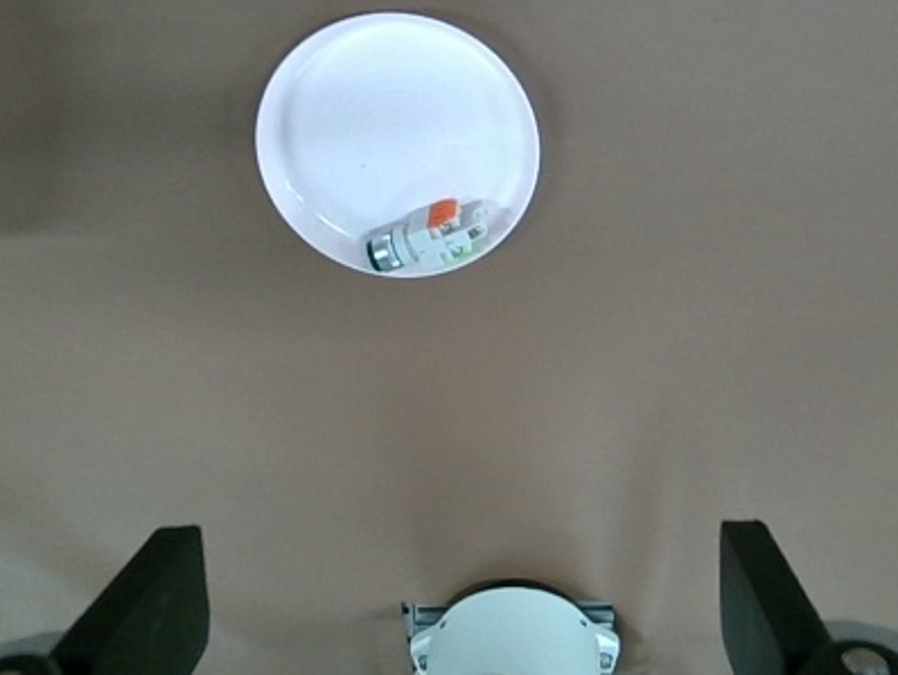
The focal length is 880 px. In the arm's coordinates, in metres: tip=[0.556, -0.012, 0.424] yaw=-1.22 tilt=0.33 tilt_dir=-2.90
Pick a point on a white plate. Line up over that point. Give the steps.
White plate: pixel (393, 114)
Spot straight below the gripper: (521, 25)
Error right in the picture ≈ -0.083 m
Error up in the picture ≈ -0.056 m
Picture right, in the arm's axes = (cos(yaw), sin(yaw)) = (cos(-1.22), sin(-1.22)) = (0.344, -0.939)
Picture up, in the arm's axes = (-sin(yaw), cos(yaw)) = (0.939, 0.344)
Move = error right × picture right + error up × picture up = -0.083 × (0.344, -0.939) + (-0.056) × (0.939, 0.344) = (-0.081, 0.059) m
New position = tip + move = (0.556, -0.012) + (-0.081, 0.059) = (0.475, 0.047) m
Distance to move = √((-0.081)² + 0.059²) = 0.100 m
Lined up before the move (within 0.02 m)? 0.100 ≥ 0.02, so no
